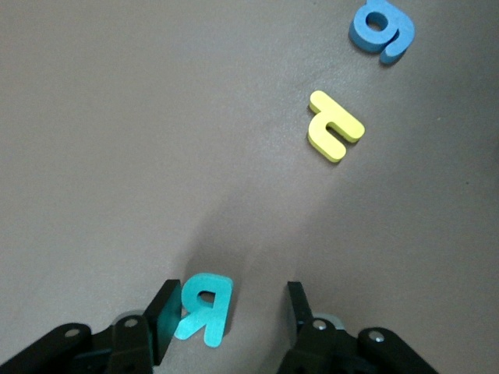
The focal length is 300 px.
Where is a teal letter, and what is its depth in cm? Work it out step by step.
Location: (210, 315)
Edge pixels: (183, 305), (227, 313)
Span in the image = √((227 − 183)² + (313 − 305)²) = 45 px
Actual span ≈ 2.3 cm
Depth = focal length × actual span ÷ span in the image = 300 × 2.3 ÷ 45 = 15.3 cm
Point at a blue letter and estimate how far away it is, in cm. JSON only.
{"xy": [394, 38], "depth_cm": 16.0}
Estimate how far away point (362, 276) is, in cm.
15.5
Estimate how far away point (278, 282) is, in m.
0.159
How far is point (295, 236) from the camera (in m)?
0.160
